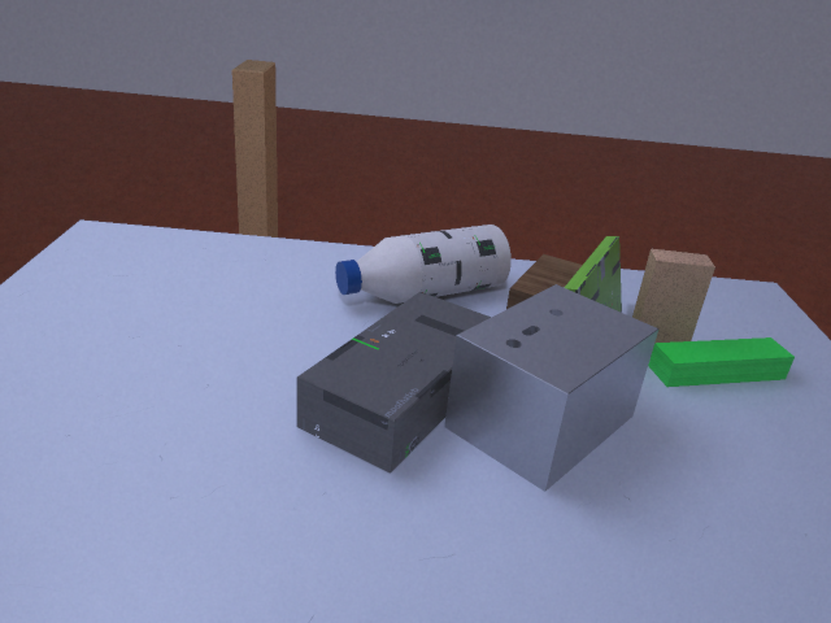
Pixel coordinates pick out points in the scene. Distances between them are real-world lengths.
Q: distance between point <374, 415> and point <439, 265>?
approx. 0.223 meters
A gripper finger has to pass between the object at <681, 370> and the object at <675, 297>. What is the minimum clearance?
approx. 0.008 meters
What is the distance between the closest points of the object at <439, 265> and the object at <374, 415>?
approx. 0.035 meters
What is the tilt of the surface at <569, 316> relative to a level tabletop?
approx. 1 degree
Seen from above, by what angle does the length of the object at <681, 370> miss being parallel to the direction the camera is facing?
approx. 75 degrees
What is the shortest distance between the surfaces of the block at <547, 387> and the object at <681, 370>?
approx. 0.058 meters
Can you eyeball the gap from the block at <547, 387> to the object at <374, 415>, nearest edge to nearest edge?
approx. 0.005 meters
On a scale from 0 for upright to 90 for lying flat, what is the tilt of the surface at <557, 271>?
approx. 90 degrees
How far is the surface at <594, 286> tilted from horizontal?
approx. 75 degrees
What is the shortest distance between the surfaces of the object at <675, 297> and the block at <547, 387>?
approx. 0.084 meters
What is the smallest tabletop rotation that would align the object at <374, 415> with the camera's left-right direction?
approx. 59 degrees
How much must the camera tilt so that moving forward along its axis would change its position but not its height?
approx. 29 degrees
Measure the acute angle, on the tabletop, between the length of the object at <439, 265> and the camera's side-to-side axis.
approx. 28 degrees
